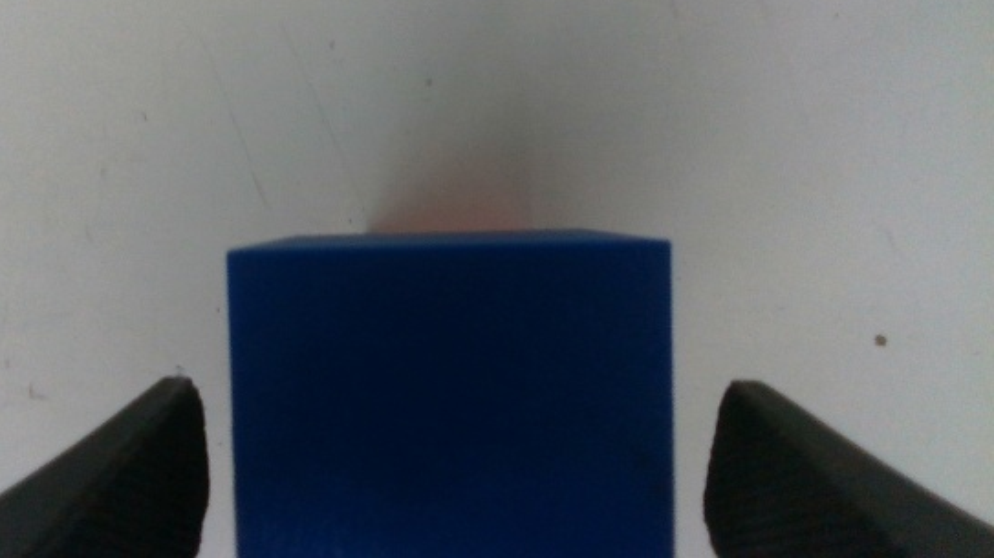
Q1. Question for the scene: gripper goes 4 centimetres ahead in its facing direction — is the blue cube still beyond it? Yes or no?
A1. No

